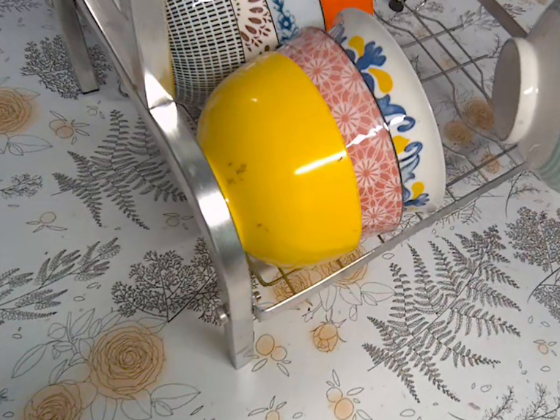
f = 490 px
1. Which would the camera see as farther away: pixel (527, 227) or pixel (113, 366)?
pixel (527, 227)
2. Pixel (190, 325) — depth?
about 0.316 meters
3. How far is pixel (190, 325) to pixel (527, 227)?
about 0.278 meters
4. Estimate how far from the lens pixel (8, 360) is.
about 0.296 meters
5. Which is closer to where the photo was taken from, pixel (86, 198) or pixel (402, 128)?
pixel (402, 128)
